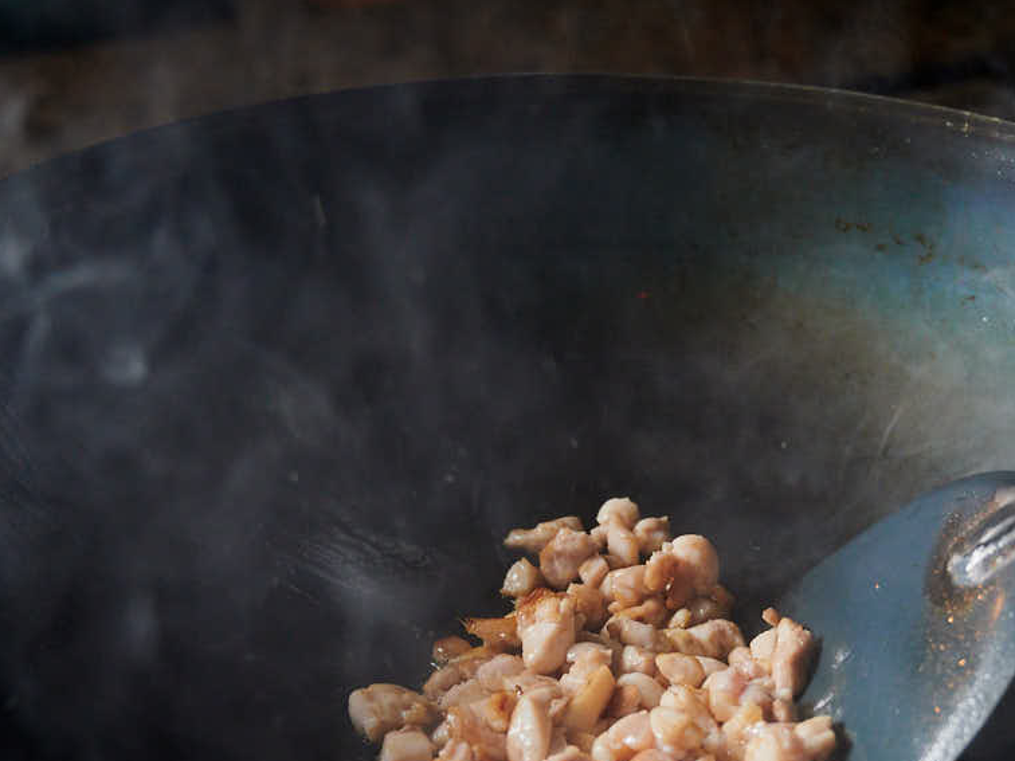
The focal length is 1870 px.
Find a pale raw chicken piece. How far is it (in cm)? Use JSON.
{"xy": [387, 709], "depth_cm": 47.6}
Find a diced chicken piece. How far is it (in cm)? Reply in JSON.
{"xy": [529, 733], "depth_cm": 46.7}
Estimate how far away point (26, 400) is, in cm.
47.1
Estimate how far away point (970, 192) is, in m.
0.515
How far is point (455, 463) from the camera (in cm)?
53.8
